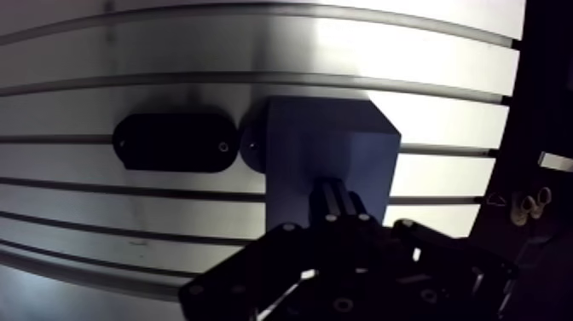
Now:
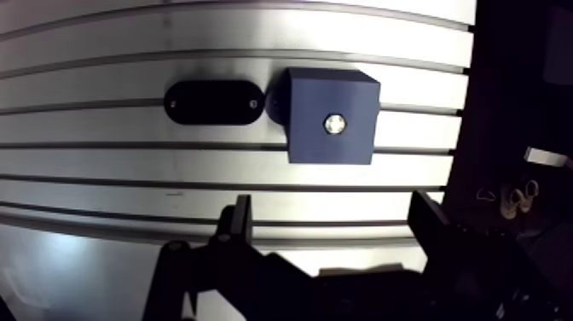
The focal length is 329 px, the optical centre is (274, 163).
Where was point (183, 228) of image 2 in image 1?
[153, 278]
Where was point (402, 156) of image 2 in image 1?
[418, 207]
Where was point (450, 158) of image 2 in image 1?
[477, 206]
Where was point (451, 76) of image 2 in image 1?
[488, 107]
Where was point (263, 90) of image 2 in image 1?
[238, 127]
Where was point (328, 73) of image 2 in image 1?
[325, 112]
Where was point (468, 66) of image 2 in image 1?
[510, 93]
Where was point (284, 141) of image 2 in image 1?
[263, 191]
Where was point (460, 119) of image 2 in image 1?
[493, 160]
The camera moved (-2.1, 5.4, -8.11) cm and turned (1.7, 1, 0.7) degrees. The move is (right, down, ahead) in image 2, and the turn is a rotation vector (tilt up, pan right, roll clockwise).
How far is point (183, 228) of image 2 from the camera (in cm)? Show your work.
Same point in image 1: (153, 278)
Lens distortion: too large to triangulate
Depth ≈ 40.1 cm
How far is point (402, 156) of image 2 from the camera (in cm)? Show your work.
Same point in image 1: (418, 207)
Lens distortion: too large to triangulate
Depth ≈ 35.7 cm
